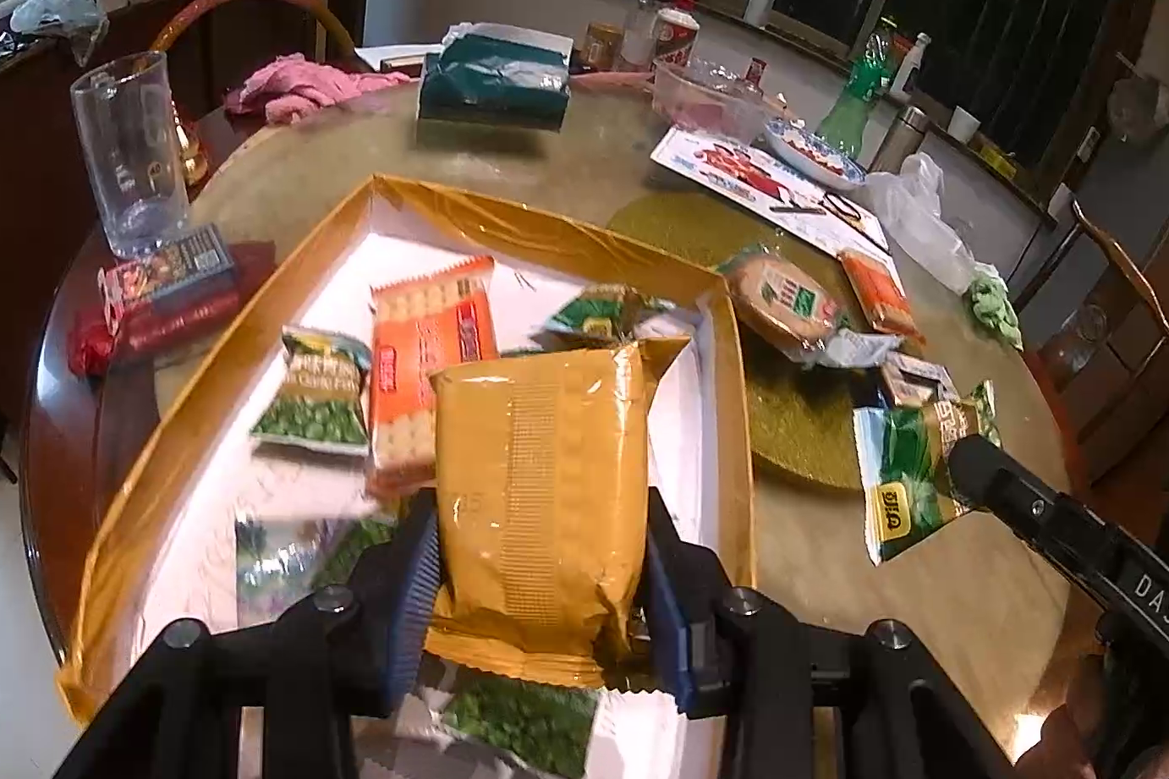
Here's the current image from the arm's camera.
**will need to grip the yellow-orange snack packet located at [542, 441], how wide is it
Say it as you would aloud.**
Four centimetres.

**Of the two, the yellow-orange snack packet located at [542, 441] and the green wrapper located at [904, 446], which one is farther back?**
The green wrapper.

